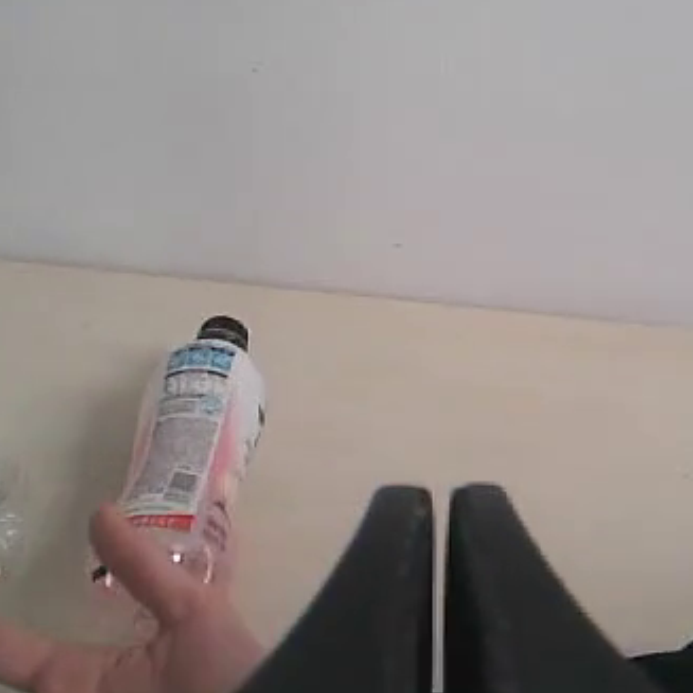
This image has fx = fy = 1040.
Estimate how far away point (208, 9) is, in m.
0.65
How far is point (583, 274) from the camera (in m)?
0.72
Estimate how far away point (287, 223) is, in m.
0.73
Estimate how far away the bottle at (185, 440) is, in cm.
53.4
